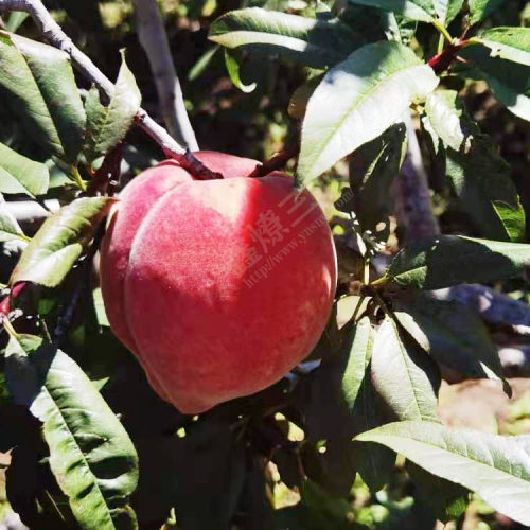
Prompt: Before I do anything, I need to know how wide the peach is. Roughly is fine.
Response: It's about 3 inches across.

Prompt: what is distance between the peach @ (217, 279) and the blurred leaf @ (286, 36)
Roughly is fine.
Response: Straight line: 4 inches.

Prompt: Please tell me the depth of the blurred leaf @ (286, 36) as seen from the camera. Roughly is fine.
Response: Close to 16 inches.

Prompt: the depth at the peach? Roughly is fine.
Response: 14 inches or so.

